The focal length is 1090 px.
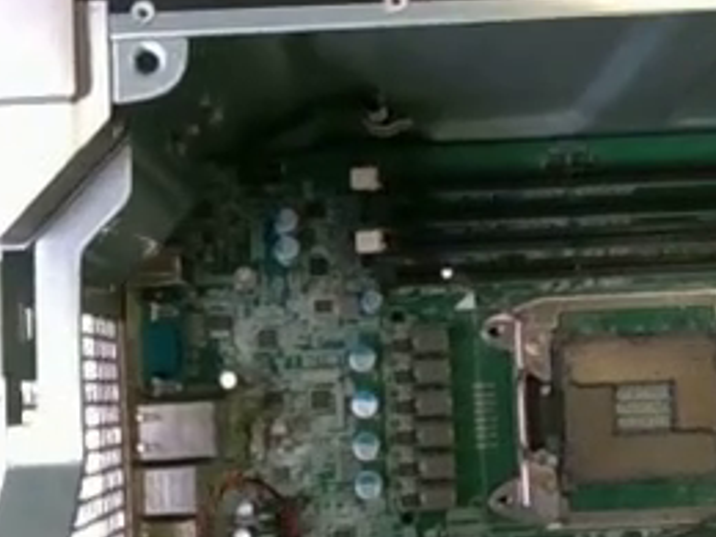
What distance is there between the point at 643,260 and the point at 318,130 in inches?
4.61

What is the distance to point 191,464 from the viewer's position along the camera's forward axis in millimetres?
335

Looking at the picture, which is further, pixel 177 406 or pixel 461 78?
pixel 177 406

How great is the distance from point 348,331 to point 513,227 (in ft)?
0.214

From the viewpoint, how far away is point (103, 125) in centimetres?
21.9

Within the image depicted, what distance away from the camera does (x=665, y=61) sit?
0.963 feet

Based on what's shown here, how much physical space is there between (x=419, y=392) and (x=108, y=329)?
0.356ft

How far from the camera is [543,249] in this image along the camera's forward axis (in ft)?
1.189

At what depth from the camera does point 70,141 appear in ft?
0.715

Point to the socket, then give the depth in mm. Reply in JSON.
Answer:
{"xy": [651, 411], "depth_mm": 356}

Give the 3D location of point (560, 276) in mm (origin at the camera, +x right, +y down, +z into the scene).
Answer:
(68, 3, 362)

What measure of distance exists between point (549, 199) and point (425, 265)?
47 millimetres

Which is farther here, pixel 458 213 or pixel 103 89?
pixel 458 213

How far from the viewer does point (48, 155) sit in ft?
0.715

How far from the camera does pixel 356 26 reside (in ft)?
0.716

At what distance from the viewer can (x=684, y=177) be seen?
1.190 ft

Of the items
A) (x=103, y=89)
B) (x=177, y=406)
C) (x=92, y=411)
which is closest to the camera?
(x=103, y=89)

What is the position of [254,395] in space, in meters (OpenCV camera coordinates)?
(-0.034, 0.042, 0.359)
